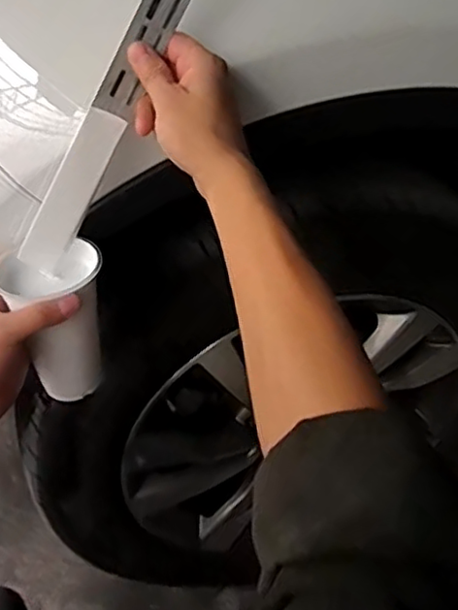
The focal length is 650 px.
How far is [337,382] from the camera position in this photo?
38.0cm

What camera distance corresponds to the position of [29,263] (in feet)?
1.687

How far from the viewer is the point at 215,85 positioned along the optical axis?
438mm

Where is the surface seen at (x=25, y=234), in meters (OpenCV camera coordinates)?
(-0.165, -0.058, 0.507)

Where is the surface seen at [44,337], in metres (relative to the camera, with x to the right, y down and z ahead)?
(-0.153, 0.026, 0.526)

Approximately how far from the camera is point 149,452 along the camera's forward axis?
0.837 metres

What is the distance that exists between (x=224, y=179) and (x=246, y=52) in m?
0.150

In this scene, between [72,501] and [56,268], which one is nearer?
[56,268]

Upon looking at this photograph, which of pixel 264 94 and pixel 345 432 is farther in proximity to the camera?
pixel 264 94

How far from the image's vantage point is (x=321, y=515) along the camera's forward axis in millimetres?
314

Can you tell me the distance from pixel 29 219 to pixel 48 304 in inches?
2.93

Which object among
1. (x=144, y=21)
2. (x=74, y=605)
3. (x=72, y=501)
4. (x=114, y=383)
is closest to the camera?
(x=144, y=21)

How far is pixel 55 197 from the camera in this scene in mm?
494

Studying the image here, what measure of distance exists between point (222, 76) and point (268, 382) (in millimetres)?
212

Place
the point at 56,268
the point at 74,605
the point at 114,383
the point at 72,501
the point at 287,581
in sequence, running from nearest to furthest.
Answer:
the point at 287,581, the point at 56,268, the point at 114,383, the point at 72,501, the point at 74,605

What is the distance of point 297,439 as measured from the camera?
33.9cm

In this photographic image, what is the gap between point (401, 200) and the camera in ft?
2.361

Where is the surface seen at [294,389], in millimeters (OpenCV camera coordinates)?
(37, 48, 390)

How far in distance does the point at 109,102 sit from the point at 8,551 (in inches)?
35.40

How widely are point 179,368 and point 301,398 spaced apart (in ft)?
1.198

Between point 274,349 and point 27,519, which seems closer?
point 274,349

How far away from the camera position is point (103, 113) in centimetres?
47.0

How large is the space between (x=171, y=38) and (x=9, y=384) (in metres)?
0.290
